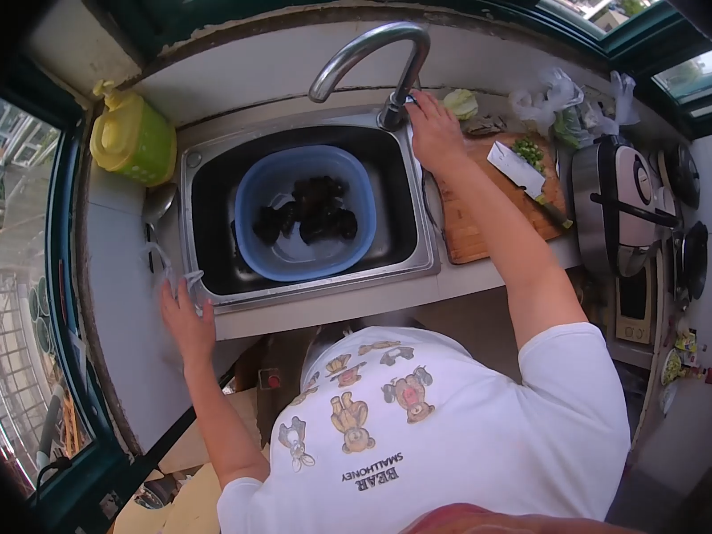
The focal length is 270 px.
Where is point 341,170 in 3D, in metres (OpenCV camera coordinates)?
(-0.038, -0.244, 0.661)

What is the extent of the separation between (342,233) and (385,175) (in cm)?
19.3

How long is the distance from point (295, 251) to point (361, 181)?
9.34 inches

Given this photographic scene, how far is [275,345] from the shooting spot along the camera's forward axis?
122.0 cm

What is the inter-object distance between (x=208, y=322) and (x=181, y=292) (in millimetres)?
74

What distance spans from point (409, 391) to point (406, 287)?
0.30 m

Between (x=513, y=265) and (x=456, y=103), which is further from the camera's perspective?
(x=456, y=103)

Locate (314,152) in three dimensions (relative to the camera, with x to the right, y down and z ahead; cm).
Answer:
(-10.7, -28.4, 63.3)

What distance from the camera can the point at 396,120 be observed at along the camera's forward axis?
20.13 inches

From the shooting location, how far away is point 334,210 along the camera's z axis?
69.6 centimetres

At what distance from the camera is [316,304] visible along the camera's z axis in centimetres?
51.5

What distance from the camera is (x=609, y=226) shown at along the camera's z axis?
405 millimetres

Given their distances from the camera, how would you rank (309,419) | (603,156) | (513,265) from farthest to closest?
(603,156)
(513,265)
(309,419)

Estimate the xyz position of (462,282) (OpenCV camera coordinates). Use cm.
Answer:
(21.8, 3.1, 53.4)

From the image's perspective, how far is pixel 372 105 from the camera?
0.53m

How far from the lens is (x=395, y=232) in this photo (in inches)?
27.01

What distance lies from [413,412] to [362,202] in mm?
488

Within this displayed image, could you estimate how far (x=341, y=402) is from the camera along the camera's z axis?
0.864 ft

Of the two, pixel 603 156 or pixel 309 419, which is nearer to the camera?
pixel 309 419

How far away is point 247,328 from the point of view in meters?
0.50

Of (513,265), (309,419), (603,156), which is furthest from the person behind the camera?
(603,156)

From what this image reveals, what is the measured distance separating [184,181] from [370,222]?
437 mm
